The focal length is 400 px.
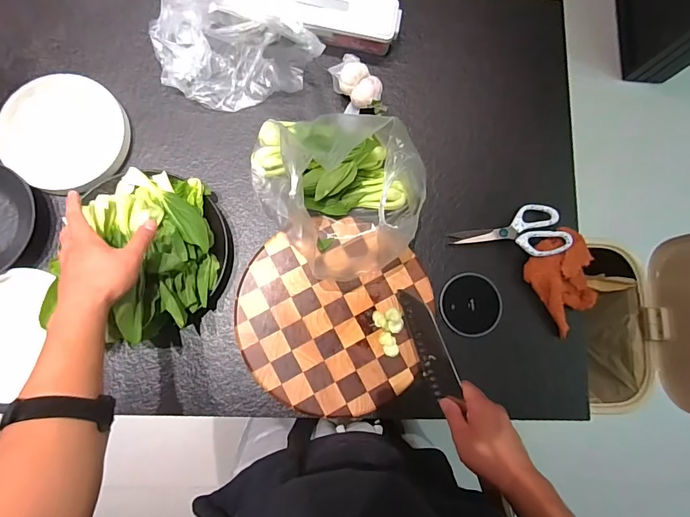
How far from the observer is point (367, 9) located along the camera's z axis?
706 millimetres

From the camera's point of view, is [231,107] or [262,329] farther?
[231,107]

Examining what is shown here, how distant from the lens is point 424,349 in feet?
1.875

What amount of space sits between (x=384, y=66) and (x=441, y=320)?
478 mm

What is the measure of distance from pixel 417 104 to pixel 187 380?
0.624 meters

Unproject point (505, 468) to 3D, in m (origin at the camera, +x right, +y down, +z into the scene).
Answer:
(0.177, 0.233, 0.455)

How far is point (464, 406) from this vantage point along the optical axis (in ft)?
1.725

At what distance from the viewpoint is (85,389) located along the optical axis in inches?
15.39

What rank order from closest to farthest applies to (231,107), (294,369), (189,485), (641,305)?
(294,369)
(231,107)
(641,305)
(189,485)

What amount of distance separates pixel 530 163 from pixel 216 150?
56.0 cm

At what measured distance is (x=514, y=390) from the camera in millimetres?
719

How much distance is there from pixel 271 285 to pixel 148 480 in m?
1.039

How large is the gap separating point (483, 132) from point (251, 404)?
624mm

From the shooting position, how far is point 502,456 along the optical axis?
1.519ft

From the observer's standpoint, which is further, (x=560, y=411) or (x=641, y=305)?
(x=641, y=305)

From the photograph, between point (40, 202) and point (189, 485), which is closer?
point (40, 202)

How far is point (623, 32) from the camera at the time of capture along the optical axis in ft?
5.771

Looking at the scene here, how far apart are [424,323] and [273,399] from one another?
0.914ft

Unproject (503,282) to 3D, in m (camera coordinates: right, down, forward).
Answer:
(0.276, 0.042, 0.718)

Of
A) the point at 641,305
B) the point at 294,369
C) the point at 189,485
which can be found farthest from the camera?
the point at 189,485

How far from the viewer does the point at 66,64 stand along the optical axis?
69.6 centimetres

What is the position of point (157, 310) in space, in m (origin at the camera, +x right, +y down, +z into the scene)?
(-0.259, 0.072, 0.549)

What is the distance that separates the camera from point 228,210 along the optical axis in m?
0.689
